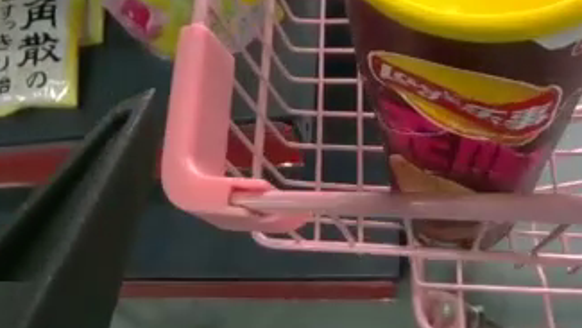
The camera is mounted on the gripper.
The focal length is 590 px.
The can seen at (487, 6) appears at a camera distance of 105 mm.
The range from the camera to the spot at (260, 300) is 943 mm.
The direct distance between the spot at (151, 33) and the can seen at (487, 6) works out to 412 mm.
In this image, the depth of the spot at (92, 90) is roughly 543 mm.
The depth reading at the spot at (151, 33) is 481 mm.
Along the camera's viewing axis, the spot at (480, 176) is 174 mm out.
